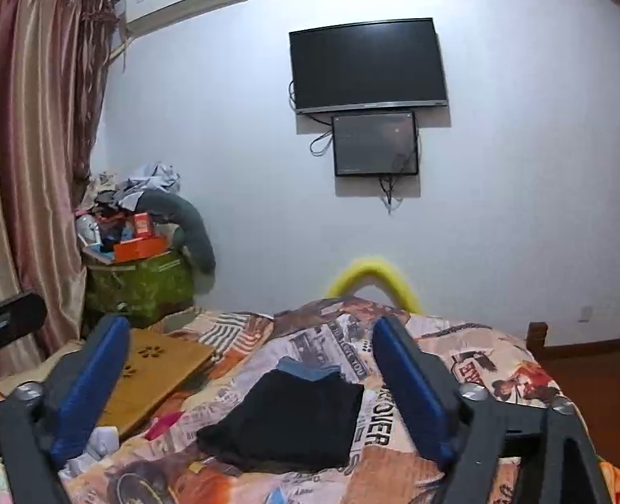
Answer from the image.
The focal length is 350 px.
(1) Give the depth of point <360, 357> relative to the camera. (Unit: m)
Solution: It's about 0.824 m away.
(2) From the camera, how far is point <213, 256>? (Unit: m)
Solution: Its depth is about 1.907 m.
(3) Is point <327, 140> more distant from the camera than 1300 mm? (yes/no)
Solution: yes
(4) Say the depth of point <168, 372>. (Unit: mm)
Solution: 849 mm.
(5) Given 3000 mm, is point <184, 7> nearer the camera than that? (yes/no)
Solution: yes
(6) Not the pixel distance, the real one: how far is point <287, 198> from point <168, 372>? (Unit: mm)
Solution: Close to 1136 mm.
